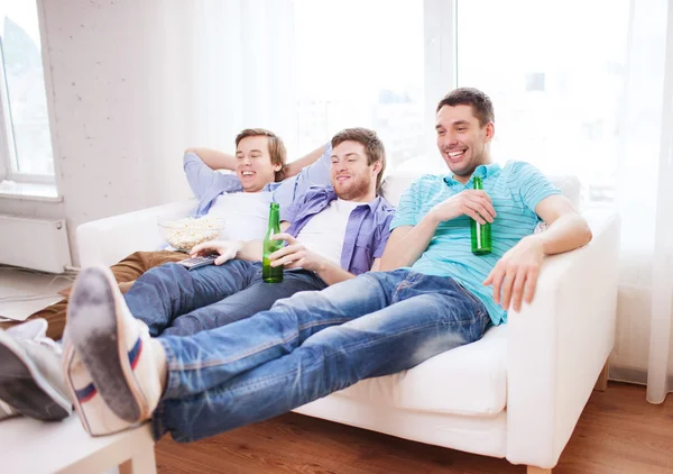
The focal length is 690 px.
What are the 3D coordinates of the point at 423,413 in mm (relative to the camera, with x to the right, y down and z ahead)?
(228, 464, 1801)

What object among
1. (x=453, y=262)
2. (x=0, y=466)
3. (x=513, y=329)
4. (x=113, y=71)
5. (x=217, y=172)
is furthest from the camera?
(x=113, y=71)

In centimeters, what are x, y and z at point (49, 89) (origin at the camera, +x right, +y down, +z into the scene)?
(-171, -88, 409)

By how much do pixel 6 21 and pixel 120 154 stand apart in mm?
1428

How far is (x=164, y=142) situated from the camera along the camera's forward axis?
3498mm

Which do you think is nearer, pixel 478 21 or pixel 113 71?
pixel 478 21

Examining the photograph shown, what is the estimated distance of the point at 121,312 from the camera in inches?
48.6

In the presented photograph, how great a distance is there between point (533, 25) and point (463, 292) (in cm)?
122

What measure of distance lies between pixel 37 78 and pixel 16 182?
76cm

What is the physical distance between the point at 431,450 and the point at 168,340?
3.50ft

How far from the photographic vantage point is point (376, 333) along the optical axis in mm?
1670

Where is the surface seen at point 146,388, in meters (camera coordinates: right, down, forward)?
(-0.35, 0.27, 1.25)

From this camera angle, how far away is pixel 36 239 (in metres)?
4.21

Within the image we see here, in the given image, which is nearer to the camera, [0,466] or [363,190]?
[0,466]

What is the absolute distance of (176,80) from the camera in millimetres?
3412

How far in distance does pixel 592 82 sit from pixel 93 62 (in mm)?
2718

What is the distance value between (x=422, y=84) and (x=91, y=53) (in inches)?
79.3

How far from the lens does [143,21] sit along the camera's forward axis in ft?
11.3

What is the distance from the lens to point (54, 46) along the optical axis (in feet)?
13.2

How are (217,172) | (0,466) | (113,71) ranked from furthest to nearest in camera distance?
(113,71)
(217,172)
(0,466)

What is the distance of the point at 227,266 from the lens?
235 cm

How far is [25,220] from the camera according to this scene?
423 centimetres

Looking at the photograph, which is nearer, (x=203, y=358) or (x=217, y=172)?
(x=203, y=358)
